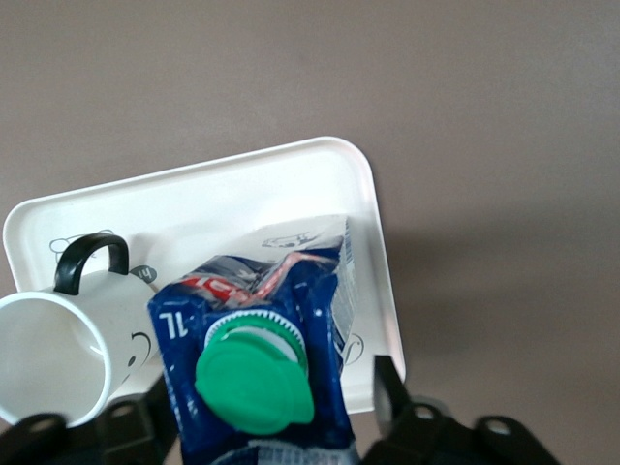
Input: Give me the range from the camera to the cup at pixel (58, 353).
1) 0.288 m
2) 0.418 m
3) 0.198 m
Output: 1
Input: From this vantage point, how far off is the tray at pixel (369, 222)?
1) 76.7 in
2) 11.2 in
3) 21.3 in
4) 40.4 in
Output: 2
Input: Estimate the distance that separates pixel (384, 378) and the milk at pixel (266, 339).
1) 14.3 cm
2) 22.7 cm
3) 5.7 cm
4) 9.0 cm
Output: 3
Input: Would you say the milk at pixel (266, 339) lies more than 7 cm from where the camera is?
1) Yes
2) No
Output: 1
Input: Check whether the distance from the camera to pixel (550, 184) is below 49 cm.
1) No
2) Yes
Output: 2
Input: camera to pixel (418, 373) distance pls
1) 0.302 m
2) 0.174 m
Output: 1
